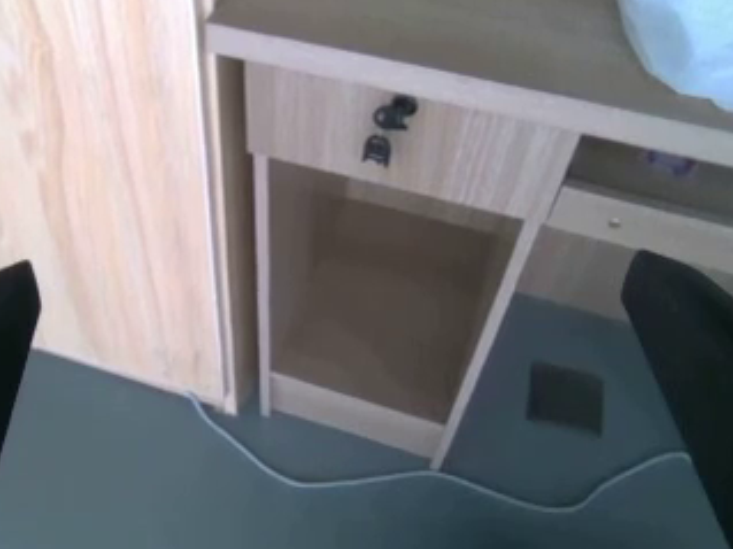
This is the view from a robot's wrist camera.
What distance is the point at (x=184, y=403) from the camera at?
It's 115.8 centimeters away.

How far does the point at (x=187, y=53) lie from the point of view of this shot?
Roughly 66.0 centimeters.

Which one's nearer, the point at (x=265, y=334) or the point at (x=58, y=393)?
The nearer one is the point at (x=265, y=334).

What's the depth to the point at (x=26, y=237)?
Around 90.1 centimeters.

